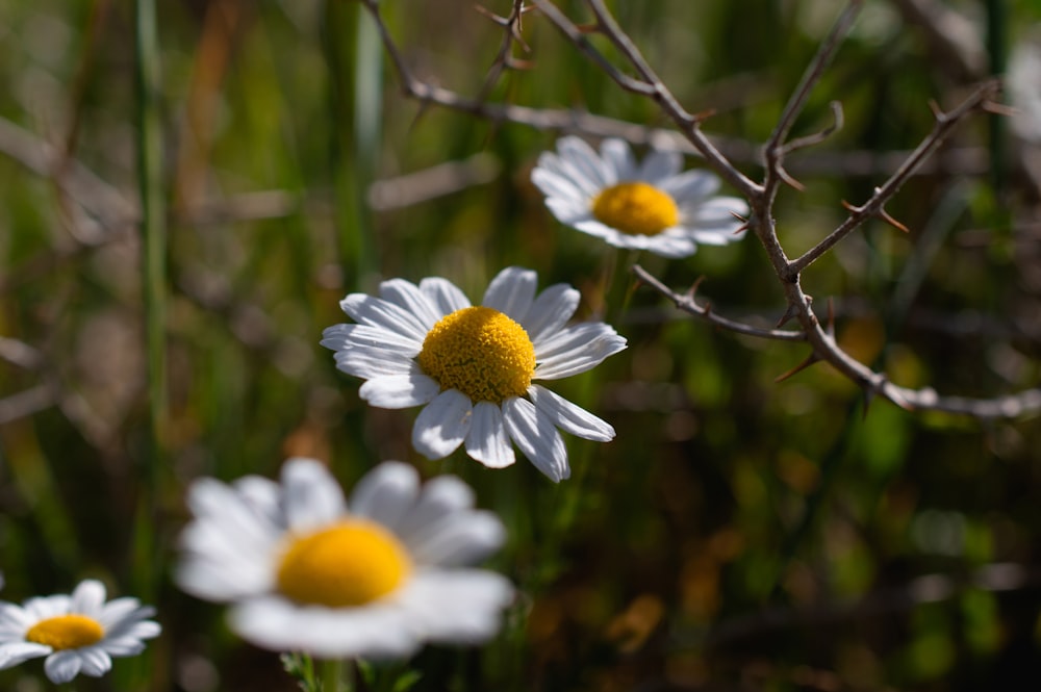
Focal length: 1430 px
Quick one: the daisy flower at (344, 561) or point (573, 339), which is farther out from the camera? Point (573, 339).
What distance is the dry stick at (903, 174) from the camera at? 13.9 cm.
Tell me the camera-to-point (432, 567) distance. 12.3 cm.
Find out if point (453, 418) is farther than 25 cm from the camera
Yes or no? No.
